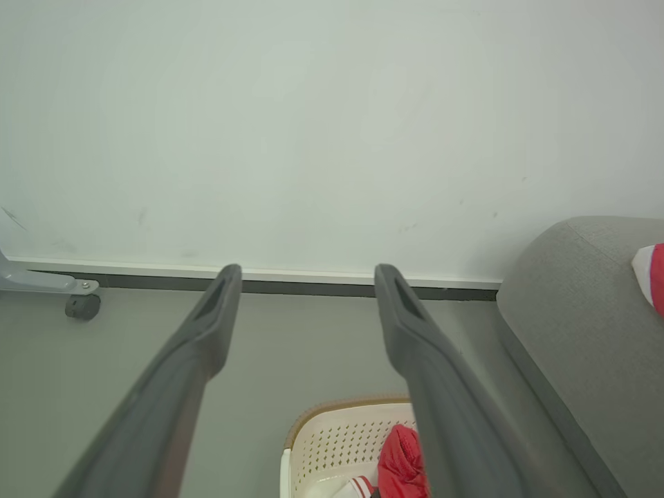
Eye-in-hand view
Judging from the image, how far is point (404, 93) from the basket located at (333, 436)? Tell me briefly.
Straight-line distance, point (404, 93) to the basket located at (333, 436): 57.0 centimeters.
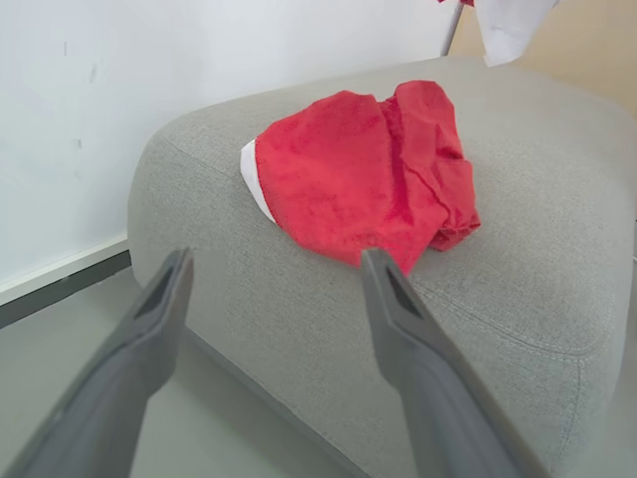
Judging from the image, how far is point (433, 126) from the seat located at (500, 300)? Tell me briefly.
Straight-line distance, point (433, 126) to the seat located at (500, 300): 16.8 centimeters.
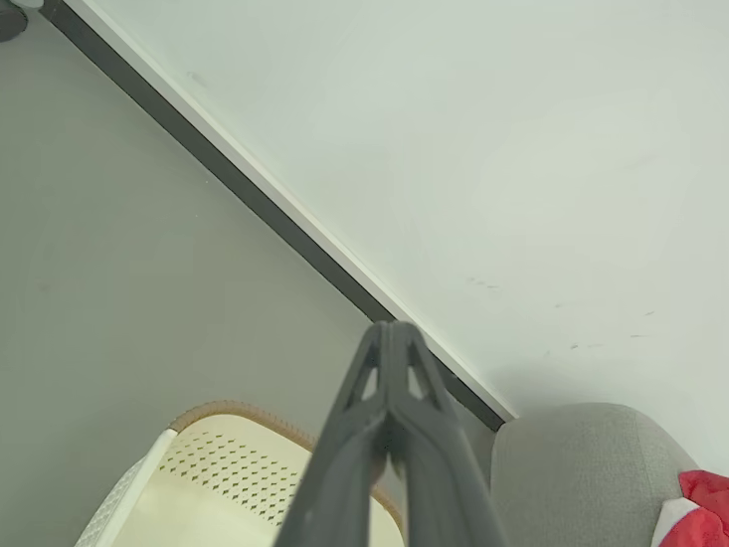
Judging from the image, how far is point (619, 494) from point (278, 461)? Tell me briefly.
Straight-line distance, point (619, 494) to point (278, 461): 42.0 centimeters.
